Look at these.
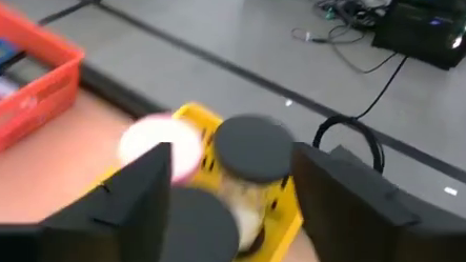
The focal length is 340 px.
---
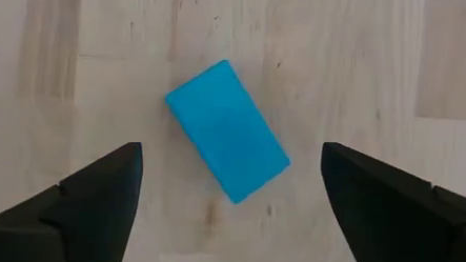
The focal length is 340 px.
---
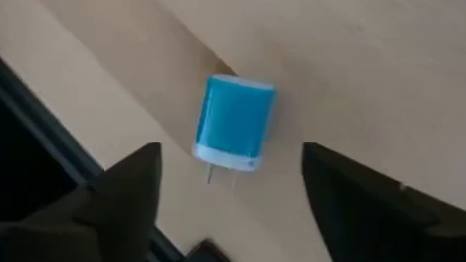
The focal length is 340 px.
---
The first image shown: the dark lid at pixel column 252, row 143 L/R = right
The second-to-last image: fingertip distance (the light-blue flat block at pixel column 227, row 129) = 0.053 m
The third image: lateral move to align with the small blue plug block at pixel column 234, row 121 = right 0.003 m
